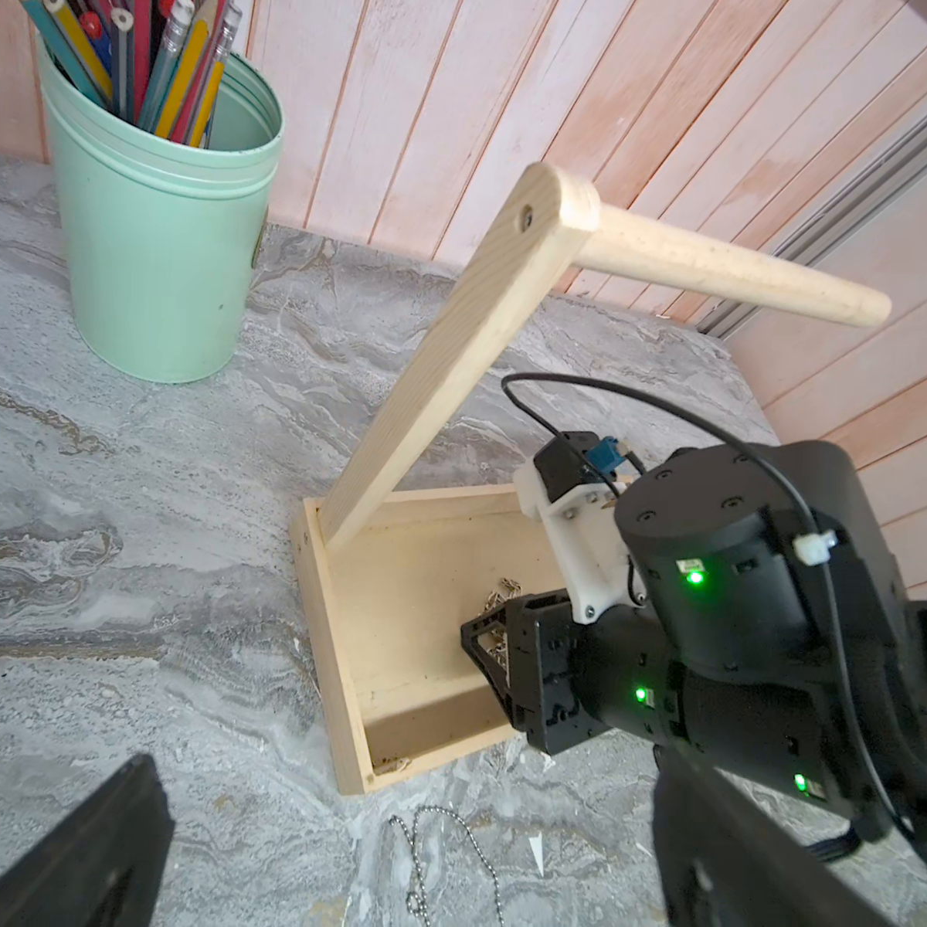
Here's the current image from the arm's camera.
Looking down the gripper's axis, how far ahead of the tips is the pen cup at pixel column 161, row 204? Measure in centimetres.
Approx. 21.1 cm.
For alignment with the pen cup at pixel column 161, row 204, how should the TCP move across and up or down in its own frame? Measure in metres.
0.116 m left, 0.084 m up.
